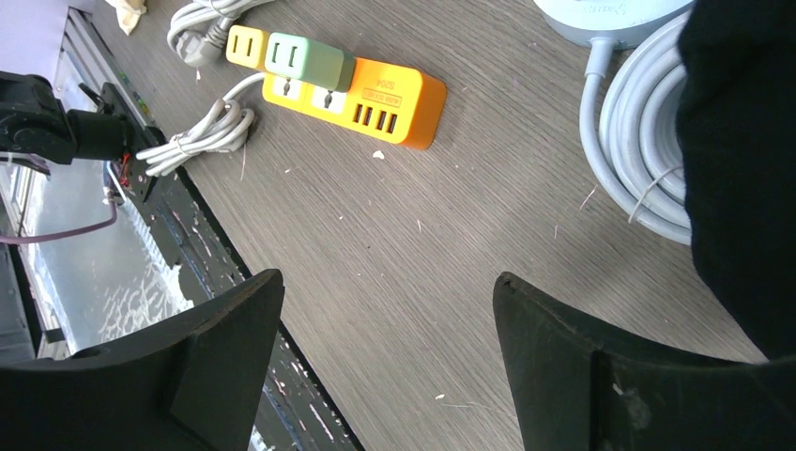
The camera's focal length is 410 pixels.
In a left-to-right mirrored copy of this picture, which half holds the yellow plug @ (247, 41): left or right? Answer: Right
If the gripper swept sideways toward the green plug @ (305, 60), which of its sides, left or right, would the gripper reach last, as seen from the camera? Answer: Left
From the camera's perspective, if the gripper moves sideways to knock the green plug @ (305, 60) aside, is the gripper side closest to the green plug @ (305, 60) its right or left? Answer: Left
